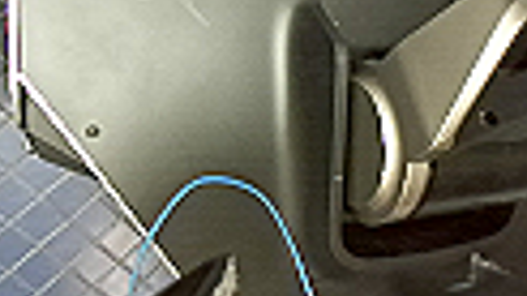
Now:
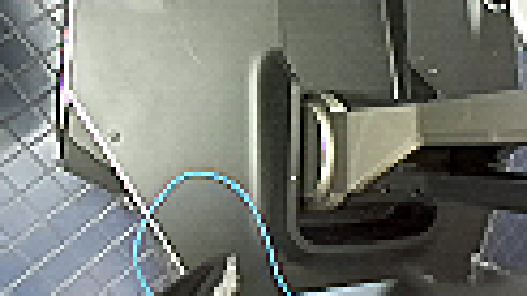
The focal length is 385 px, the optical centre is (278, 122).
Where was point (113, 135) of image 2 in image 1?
[89, 130]
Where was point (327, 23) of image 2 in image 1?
out of view
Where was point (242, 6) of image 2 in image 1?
out of view
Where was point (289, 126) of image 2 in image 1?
[331, 112]
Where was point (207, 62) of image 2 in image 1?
[215, 19]
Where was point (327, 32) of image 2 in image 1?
out of view
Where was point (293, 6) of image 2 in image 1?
out of view
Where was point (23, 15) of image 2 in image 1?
out of view
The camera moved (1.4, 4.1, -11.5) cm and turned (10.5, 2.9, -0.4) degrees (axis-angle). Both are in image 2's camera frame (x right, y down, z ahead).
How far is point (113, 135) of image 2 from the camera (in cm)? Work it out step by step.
In image 1: (89, 130)
Lens distortion: small
With the camera's turn undone = (89, 130) rotated by (-10.5, -2.9, 0.4) degrees = (60, 201)
Parallax in y = 201 - 135 = 66 px
Pixels from centre = 201 - 122 = 79 px
Depth = (focal length × move down - pixels from centre × move ahead) / parallax = (385 × 4.1 - 79 × (-11.5)) / 66 = (1578.5 - (-908.5)) / 66 = 2487 / 66 = 37.7 cm
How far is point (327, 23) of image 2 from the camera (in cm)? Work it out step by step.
In image 1: out of view, so can't triangulate
Depth by eye ≈ 52.2 cm
